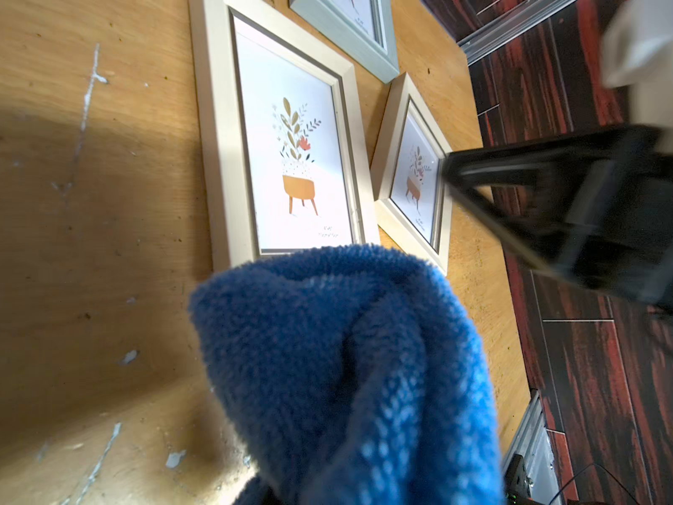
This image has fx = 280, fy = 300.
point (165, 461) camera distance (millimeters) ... 136
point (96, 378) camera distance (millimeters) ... 122
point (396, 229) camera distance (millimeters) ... 302
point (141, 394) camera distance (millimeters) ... 133
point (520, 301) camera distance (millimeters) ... 657
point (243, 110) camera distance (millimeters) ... 183
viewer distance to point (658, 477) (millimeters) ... 541
